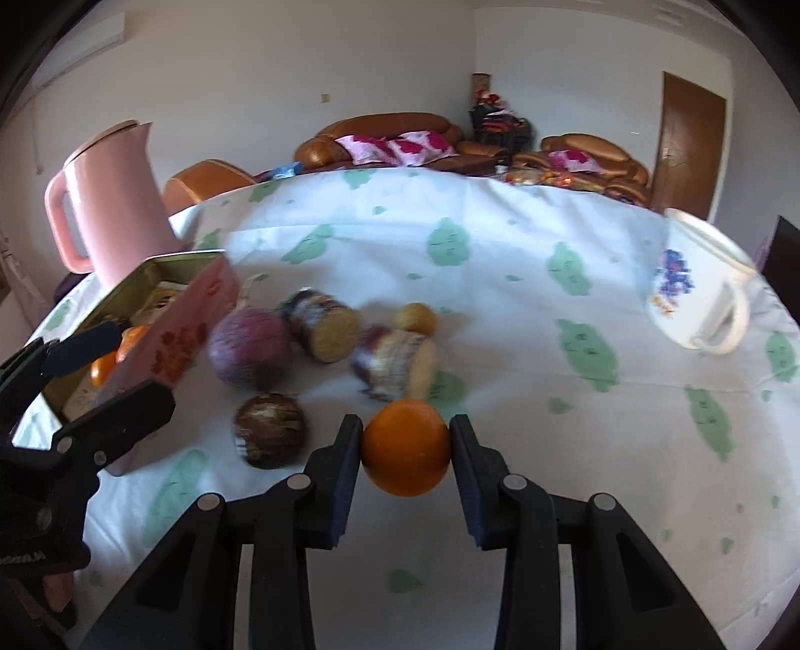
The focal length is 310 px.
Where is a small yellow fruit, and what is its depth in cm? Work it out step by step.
Position in the image: (415, 318)
Edge pixels: (397, 312), (437, 322)
Apparent size = √((437 - 397)² + (322 - 312)²) = 41 px
Real size ≈ 2.6 cm
Depth = focal length · real size / apparent size = 310 · 2.6 / 41 = 19.7 cm
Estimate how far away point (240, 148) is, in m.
1.822
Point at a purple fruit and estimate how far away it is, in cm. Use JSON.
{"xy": [250, 348], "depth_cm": 14.6}
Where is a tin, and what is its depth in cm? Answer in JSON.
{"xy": [165, 320], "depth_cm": 16.4}
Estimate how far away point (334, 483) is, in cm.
7.8
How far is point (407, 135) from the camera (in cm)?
240.8
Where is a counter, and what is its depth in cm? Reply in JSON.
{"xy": [550, 400], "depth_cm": 15.8}
